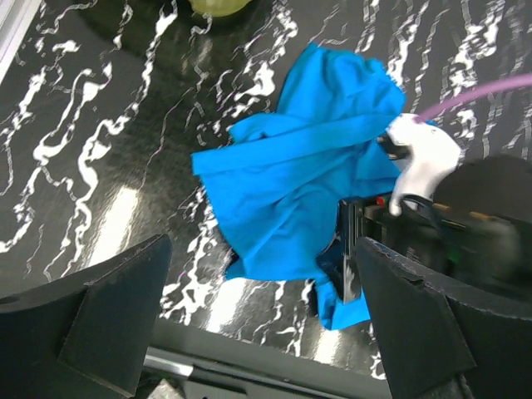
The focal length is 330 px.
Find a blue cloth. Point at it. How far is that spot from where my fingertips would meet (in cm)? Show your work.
Where the fingertips would meet: pixel (263, 244), depth ~ 14.9 cm
Blue cloth: pixel (276, 184), depth ~ 36.2 cm
Forward = object depth - fingertip depth = 36.2 - 14.9 = 21.3 cm
Right of the fingertips ~ 1.2 cm
Down from the fingertips ~ -3.9 cm
Distance = sqrt(forward**2 + right**2 + down**2) = sqrt(21.3**2 + 1.2**2 + (-3.9)**2) = 21.7 cm
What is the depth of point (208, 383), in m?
0.354
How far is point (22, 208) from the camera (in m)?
0.313
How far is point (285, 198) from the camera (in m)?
0.364
